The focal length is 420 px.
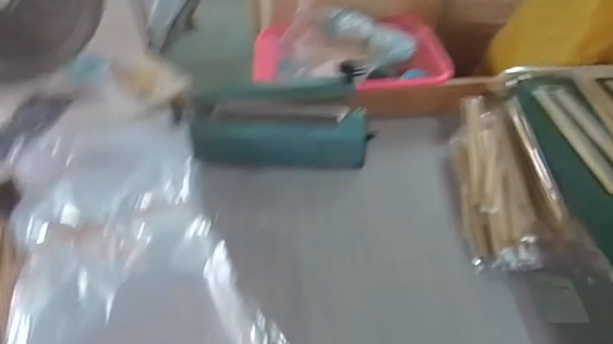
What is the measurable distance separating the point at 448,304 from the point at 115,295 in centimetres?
40.2

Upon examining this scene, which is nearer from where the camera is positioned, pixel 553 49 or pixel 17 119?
pixel 17 119

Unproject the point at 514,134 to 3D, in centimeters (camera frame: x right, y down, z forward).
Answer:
(32.1, -5.8, 64.4)

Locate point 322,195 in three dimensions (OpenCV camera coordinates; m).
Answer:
(0.026, 0.038, 0.668)

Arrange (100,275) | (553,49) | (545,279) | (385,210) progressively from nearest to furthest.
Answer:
(100,275)
(545,279)
(385,210)
(553,49)

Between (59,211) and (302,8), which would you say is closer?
(59,211)

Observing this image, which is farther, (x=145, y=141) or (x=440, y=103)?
(x=440, y=103)

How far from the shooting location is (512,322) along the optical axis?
0.51 meters

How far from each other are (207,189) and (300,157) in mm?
163

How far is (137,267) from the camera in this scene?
0.49m

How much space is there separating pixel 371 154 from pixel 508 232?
0.771 ft

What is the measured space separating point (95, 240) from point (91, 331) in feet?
0.38

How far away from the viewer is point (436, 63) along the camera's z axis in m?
0.79

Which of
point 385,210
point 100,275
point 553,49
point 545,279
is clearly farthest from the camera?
point 553,49

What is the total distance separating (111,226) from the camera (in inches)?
21.13

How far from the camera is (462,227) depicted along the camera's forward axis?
593 mm

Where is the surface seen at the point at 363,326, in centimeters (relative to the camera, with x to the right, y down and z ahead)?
(7.0, 19.2, 51.7)

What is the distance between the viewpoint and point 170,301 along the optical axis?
0.48m

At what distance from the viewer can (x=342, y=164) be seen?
0.69 m

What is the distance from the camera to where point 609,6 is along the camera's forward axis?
2.161ft

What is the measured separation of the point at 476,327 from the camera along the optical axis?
1.686 ft

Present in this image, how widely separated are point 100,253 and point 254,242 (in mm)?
203

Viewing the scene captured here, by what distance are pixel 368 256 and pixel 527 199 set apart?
0.23 meters
